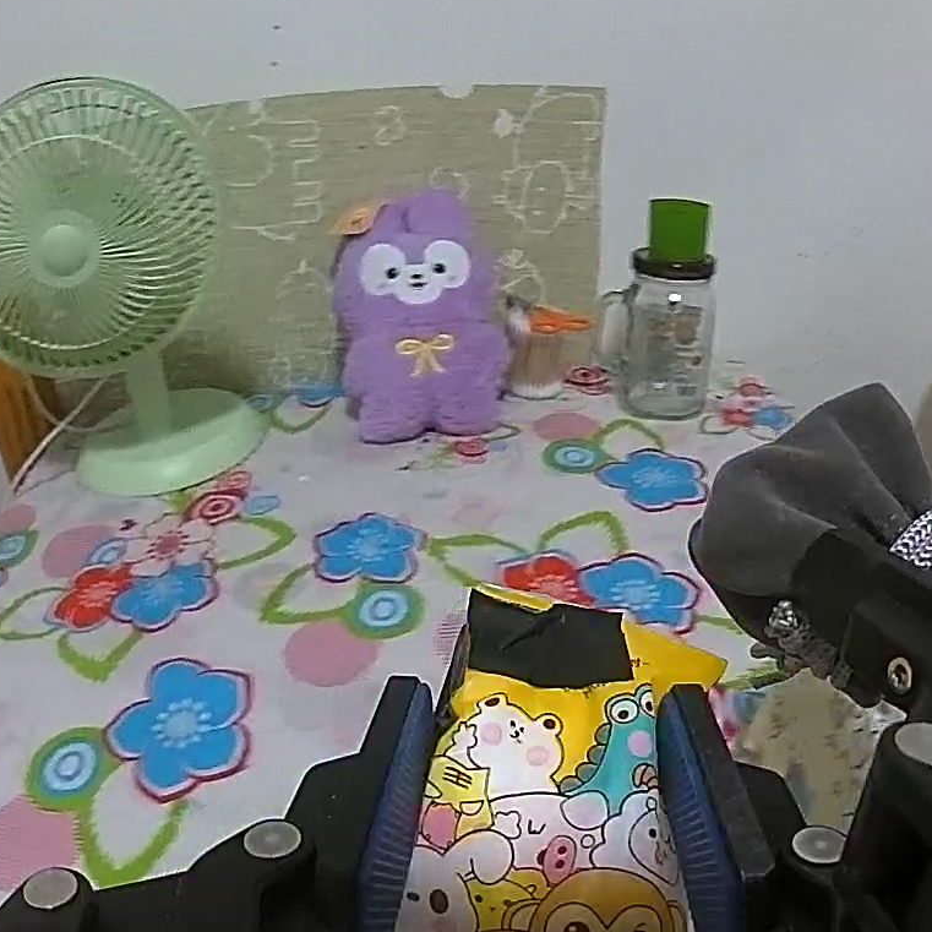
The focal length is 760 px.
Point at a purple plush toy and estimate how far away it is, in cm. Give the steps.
Pixel: (424, 364)
Edge pixels: (339, 324), (495, 307)
Apparent span = sqrt((495 - 339)^2 + (324 - 307)^2) = 157 px
Actual span: about 13.3 cm
Depth = focal length * actual span / apparent span = 760 * 13.3 / 157 = 64.4 cm
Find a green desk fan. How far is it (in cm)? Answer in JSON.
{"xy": [77, 203], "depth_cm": 38.5}
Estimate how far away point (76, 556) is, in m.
0.469
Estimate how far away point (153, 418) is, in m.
0.574
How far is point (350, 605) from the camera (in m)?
0.436
